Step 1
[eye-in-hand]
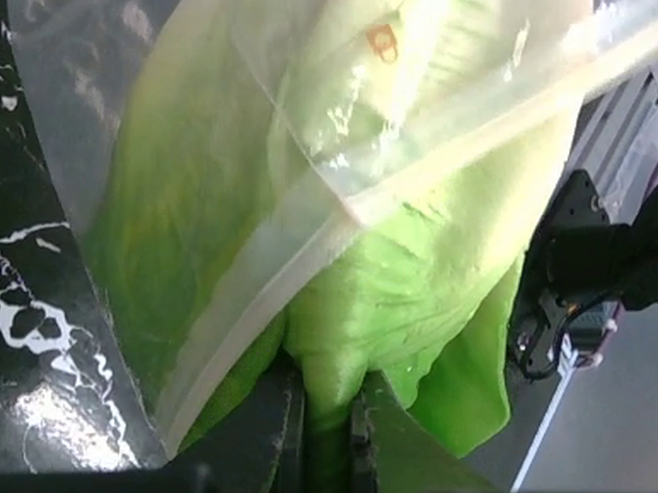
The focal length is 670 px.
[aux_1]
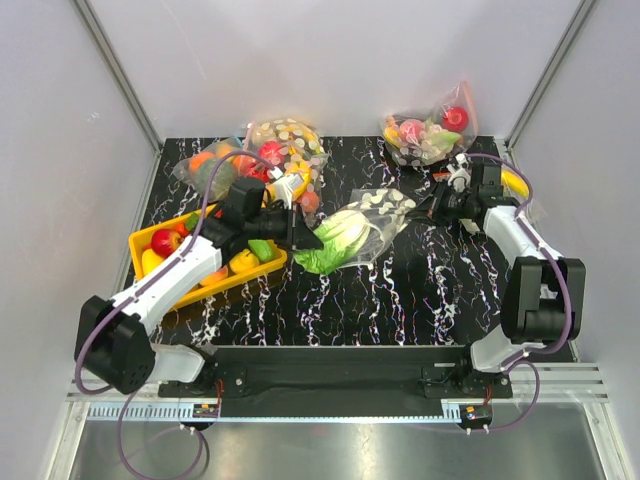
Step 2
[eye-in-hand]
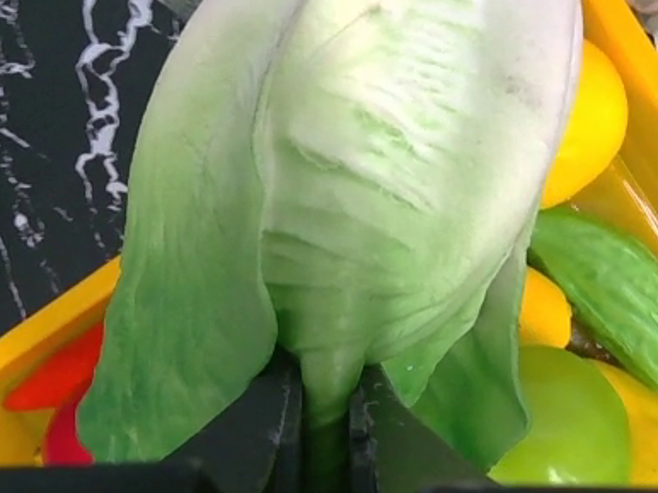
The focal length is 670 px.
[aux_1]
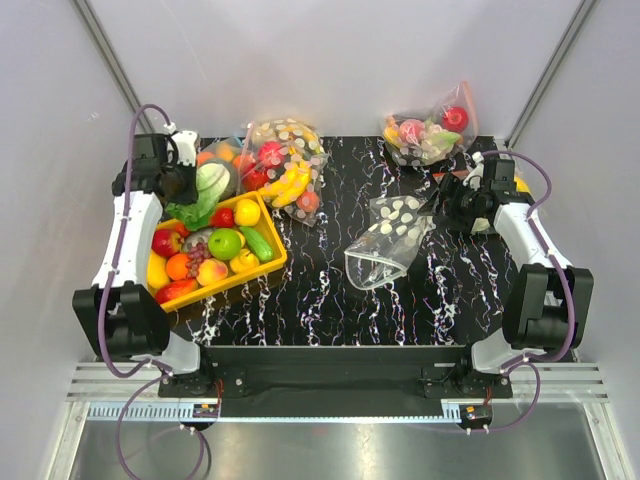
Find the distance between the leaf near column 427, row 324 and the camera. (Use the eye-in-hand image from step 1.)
It's about 0.133 m away.
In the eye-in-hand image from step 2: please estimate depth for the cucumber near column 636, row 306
Close to 0.293 m.
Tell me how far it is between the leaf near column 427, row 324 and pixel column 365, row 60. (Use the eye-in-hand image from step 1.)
It's about 0.052 m.
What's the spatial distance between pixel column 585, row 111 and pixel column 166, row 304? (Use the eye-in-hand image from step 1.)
Around 0.584 m, point to point.
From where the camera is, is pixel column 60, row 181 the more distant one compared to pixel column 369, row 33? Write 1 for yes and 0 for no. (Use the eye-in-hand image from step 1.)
1
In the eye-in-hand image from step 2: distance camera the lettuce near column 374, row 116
It's roughly 0.125 m from the lens.
